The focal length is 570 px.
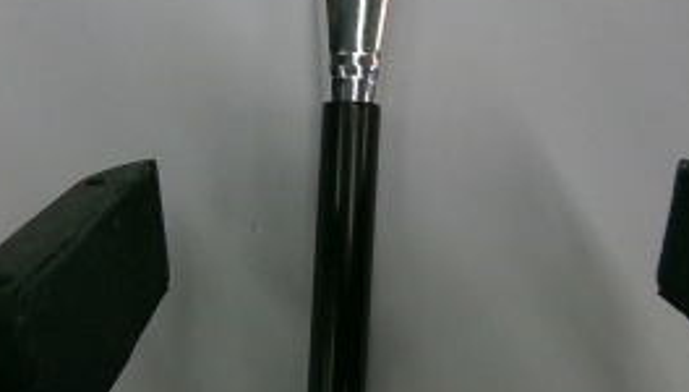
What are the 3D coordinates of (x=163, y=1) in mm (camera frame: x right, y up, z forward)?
(-38, 41, 117)

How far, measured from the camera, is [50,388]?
65mm

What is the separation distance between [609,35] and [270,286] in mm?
94

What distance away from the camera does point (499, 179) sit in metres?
0.124

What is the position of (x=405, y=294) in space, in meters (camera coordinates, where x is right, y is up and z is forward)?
(0.013, -0.021, 0.123)

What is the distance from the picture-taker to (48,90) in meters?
0.116

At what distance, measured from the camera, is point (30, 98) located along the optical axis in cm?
11.6

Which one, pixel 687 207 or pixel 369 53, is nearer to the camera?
pixel 687 207

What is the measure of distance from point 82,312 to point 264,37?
2.74 inches

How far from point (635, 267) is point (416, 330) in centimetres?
5.2

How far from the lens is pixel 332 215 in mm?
113

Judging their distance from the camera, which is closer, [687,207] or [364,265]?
[687,207]

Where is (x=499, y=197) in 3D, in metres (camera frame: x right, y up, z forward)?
(0.034, 0.000, 0.124)

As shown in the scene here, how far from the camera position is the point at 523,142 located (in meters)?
0.124

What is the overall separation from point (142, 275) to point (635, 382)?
0.354 ft

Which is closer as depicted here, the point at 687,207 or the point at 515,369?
the point at 687,207

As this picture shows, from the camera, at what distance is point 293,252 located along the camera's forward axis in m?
0.121

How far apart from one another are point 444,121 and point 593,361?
0.063 meters

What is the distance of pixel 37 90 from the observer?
0.381ft

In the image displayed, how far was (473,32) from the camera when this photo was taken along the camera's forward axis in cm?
12.3
